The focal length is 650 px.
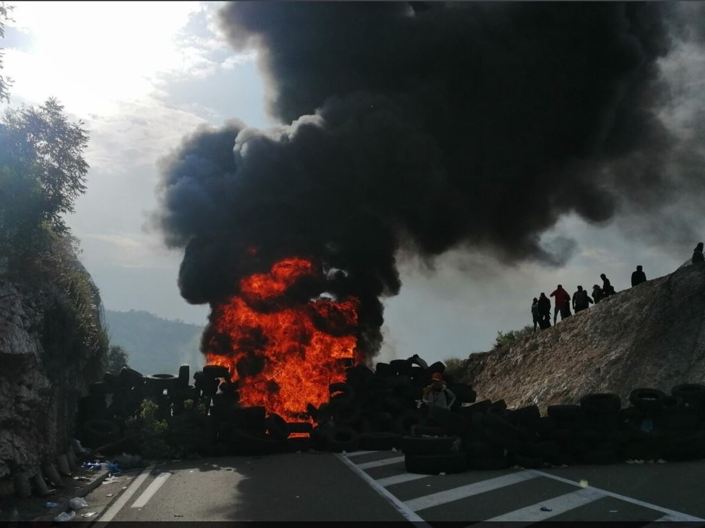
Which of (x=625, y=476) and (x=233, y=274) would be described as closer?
(x=625, y=476)

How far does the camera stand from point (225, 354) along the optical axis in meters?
21.0

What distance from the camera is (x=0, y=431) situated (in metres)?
9.48

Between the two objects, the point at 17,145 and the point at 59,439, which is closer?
the point at 59,439

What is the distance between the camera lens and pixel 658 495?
8456 mm

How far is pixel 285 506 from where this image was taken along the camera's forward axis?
8.63 meters

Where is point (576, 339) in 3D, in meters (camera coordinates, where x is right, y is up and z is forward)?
(8.56, -2.91, 24.71)

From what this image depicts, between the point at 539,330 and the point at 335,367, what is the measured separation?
1139 centimetres

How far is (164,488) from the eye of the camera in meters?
10.7

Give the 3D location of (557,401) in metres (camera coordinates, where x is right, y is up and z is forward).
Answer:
(6.86, -4.60, 21.57)

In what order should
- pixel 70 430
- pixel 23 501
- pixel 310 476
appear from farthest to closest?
pixel 70 430 > pixel 310 476 > pixel 23 501

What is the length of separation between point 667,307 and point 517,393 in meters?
6.50

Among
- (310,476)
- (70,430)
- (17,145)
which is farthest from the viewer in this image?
(17,145)

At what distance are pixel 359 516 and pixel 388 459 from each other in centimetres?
590

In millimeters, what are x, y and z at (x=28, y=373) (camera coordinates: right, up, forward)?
(-5198, -1756, 10715)

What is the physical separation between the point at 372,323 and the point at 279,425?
898 centimetres

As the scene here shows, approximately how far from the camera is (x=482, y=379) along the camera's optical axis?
28.9m

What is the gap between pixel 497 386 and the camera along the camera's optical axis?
88.7ft

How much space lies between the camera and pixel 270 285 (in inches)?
877

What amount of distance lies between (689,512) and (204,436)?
10.8 m

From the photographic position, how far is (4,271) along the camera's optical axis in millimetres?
11081

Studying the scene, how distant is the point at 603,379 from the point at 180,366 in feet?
42.9

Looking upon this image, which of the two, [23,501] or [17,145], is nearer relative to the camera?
[23,501]
